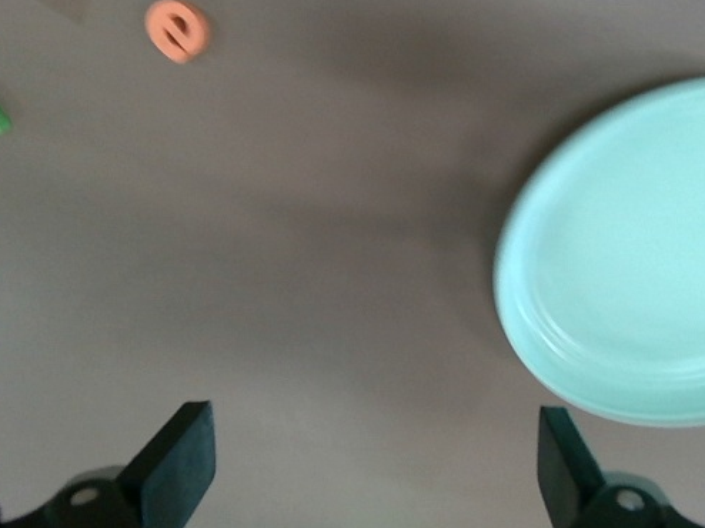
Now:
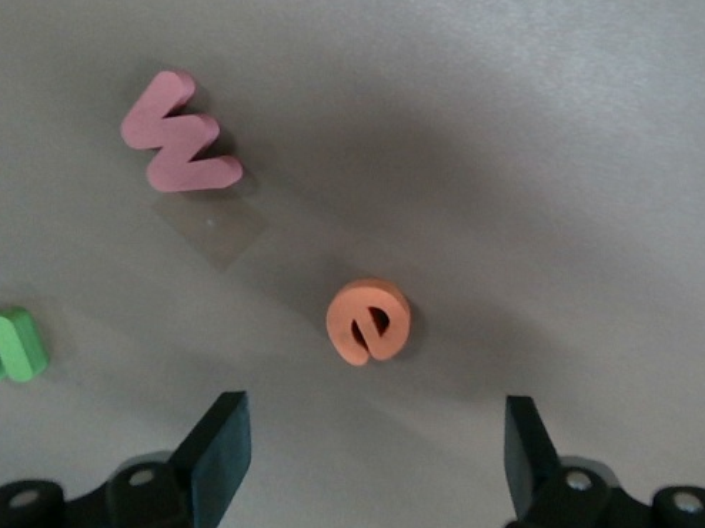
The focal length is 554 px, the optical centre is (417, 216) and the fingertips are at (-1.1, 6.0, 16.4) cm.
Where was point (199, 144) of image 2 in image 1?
out of view
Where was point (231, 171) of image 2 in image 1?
out of view
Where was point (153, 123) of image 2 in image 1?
out of view
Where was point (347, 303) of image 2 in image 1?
[154, 14]
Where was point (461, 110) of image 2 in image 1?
out of view
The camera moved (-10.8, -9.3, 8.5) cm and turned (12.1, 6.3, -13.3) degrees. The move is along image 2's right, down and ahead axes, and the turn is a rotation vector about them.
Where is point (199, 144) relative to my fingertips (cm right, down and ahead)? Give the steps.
In image 1: out of view, so can't triangulate
Depth by eye ≈ 15.9 cm
Right of the camera = (x - centre x) * depth / focal length = (199 - 417) * 15.9 / 554 = -6.3 cm
Down from the camera = (y - centre y) * depth / focal length = (144 - 216) * 15.9 / 554 = -2.1 cm
Offset = (right, down, depth) - fingertips = (-6.3, -2.1, 15.9) - (-1.1, 6.0, 16.4) = (-5.2, -8.1, -0.5) cm
Between the fingers? no
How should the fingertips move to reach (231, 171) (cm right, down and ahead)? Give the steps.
In image 1: out of view, so can't triangulate
Depth by eye ≈ 16.0 cm
Right of the camera = (x - centre x) * depth / focal length = (231 - 417) * 16.0 / 554 = -5.4 cm
Down from the camera = (y - centre y) * depth / focal length = (171 - 216) * 16.0 / 554 = -1.3 cm
Offset = (right, down, depth) - fingertips = (-5.4, -1.3, 16.0) - (-1.1, 6.0, 16.4) = (-4.3, -7.3, -0.4) cm
Between the fingers? no
